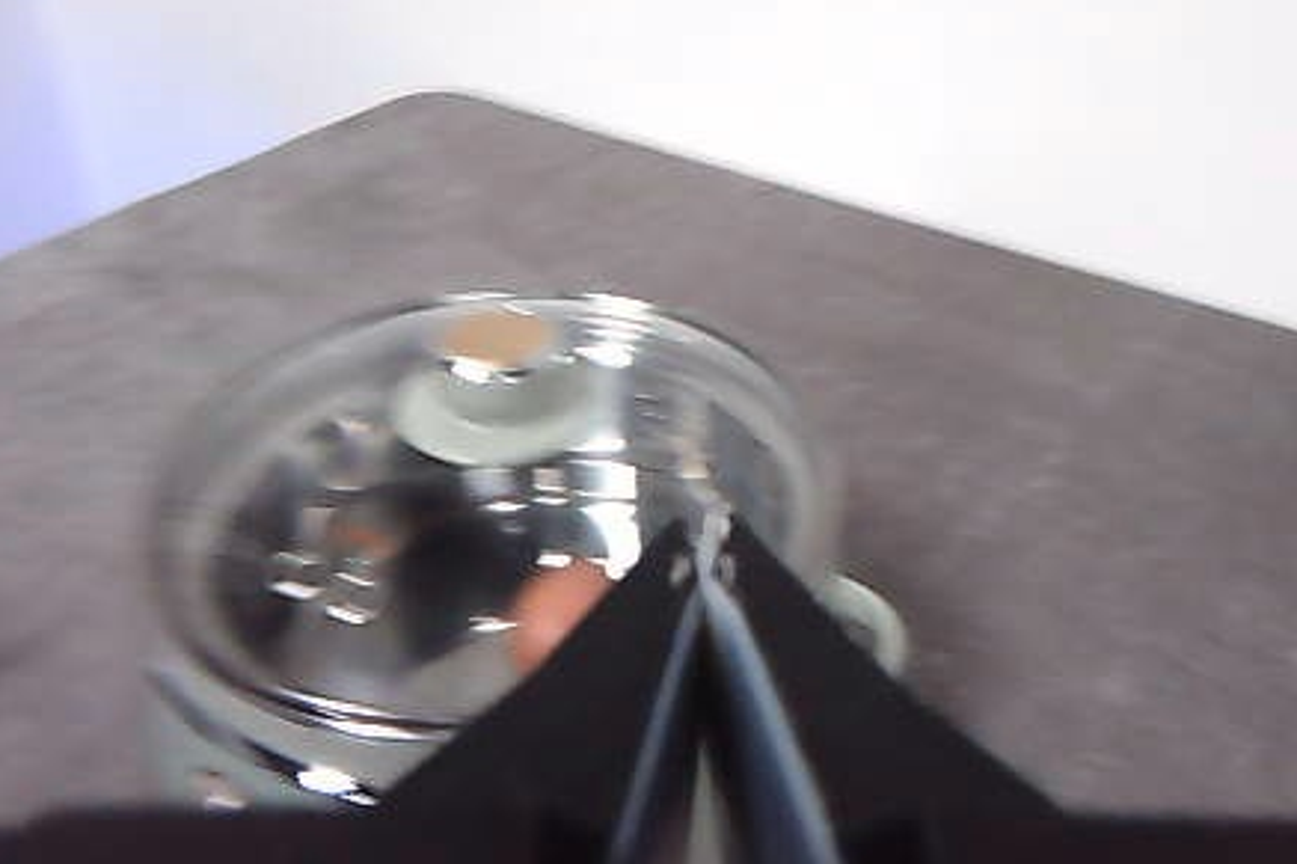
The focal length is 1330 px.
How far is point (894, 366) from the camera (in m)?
0.787
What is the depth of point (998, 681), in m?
0.576
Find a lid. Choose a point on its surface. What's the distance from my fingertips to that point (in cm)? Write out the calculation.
Where the fingertips would meet: at (705, 551), depth ≈ 13.4 cm
Lid: at (396, 512), depth ≈ 56.8 cm
Forward = object depth − fingertip depth = 56.8 − 13.4 = 43.4 cm
Right of the fingertips ≈ -13.1 cm
Down from the fingertips ≈ 6.7 cm
Distance = √(forward² + right² + down²) = √(43.4² + (-13.1)² + 6.7²) = 45.8 cm
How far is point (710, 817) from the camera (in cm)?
11.5
